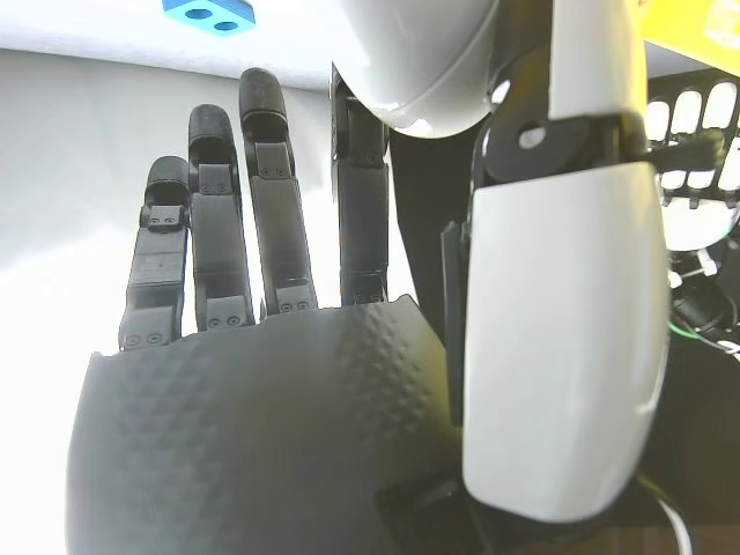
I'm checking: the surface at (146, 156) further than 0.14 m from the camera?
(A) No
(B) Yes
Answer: B
